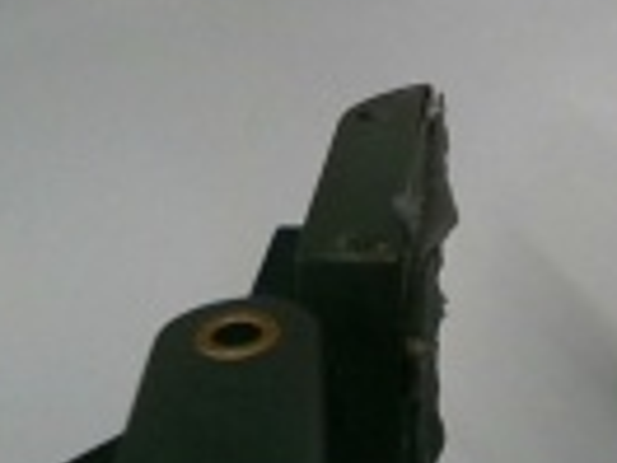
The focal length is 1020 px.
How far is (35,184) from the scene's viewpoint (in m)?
0.195

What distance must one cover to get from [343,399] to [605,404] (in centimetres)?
6.8

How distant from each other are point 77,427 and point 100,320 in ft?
0.058

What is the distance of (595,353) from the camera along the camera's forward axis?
0.456ft

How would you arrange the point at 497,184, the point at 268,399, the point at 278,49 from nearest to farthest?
the point at 268,399 < the point at 497,184 < the point at 278,49

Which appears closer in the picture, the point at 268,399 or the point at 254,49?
the point at 268,399

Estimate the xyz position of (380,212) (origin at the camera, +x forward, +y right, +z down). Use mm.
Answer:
(82, 6, -2)

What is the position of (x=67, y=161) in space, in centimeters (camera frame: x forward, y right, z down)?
(19.6, -4.3, -1.3)

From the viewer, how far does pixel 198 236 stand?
0.576 ft

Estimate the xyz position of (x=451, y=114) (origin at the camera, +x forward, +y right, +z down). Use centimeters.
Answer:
(17.0, 2.4, -2.0)

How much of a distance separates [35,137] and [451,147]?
83 mm

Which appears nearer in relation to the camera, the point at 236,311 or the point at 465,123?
the point at 236,311

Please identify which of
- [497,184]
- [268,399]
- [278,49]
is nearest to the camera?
[268,399]

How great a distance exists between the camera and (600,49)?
16.6 centimetres

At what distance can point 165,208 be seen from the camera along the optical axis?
182mm

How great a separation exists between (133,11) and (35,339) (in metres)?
0.073

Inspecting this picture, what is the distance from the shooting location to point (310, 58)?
0.189m

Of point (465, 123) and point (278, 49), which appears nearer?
point (465, 123)

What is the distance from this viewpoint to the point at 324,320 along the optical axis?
0.078 meters

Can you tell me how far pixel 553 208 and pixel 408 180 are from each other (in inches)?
2.88

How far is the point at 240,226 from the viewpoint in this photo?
0.174m

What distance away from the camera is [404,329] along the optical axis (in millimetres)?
77

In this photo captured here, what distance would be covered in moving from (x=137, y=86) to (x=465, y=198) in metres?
0.073
